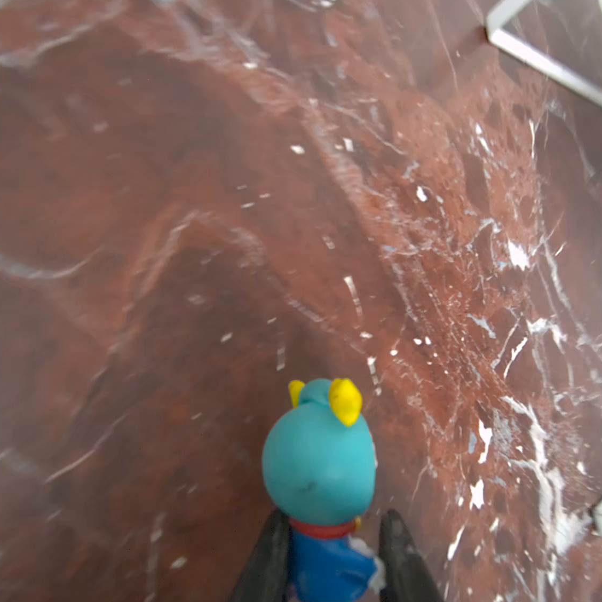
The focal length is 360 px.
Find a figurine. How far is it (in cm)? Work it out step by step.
Position in the image: (320, 450)
Edges: (270, 497), (373, 489)
Apparent size = sqrt((373 - 270)^2 + (497 - 489)^2) = 103 px
Physical size ≈ 2.4 cm
Distance from the camera = focal length * physical size / apparent size = 360 * 2.4 / 103 = 8.4 cm
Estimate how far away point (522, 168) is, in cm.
22.8
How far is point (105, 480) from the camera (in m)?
0.086
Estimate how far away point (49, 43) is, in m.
0.095
